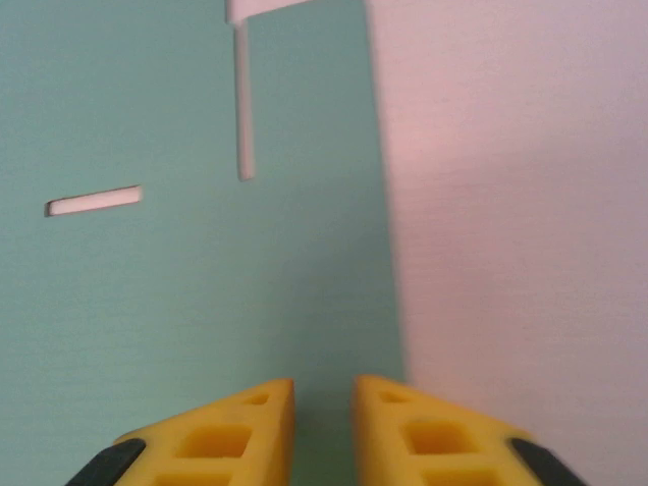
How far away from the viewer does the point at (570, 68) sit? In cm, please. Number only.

9.0

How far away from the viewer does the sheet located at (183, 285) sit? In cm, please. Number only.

10.4

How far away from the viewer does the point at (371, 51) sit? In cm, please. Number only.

10.3

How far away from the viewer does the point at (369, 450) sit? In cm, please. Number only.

7.7

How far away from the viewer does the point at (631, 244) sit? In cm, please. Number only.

8.2

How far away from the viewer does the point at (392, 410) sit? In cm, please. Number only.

7.4

